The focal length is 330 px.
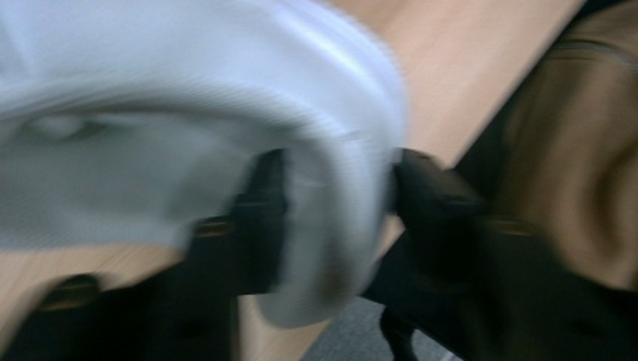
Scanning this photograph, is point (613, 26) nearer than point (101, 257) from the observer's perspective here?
No

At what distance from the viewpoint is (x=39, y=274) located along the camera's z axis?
161 millimetres

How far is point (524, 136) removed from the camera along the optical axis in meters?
0.25

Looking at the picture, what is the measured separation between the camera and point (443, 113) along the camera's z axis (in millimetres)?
194

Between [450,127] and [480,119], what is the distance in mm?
21

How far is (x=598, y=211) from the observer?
21.7 centimetres

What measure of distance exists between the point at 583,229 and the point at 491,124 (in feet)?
0.32

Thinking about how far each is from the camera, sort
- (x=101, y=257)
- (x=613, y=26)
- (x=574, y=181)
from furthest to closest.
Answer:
(x=613, y=26) > (x=574, y=181) > (x=101, y=257)

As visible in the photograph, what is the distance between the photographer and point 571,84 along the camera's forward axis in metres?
0.23

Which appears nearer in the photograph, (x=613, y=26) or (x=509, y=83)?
(x=509, y=83)

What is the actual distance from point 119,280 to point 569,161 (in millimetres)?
282

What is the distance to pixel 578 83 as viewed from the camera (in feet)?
0.75

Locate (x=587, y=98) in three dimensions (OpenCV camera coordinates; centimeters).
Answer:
(18.2, -5.6, 22.0)

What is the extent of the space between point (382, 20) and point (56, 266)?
8.45 inches

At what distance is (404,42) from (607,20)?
0.20 meters

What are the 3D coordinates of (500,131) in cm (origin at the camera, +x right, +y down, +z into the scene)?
(14.8, -4.0, 26.5)

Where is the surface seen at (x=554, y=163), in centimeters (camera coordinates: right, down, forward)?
(15.9, -1.2, 21.9)

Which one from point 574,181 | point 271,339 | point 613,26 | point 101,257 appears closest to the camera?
point 101,257

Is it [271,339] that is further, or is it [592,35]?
[592,35]

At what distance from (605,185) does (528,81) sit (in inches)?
3.91

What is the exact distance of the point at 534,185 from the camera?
230 millimetres

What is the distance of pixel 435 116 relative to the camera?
193 millimetres

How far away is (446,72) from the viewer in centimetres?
19.2
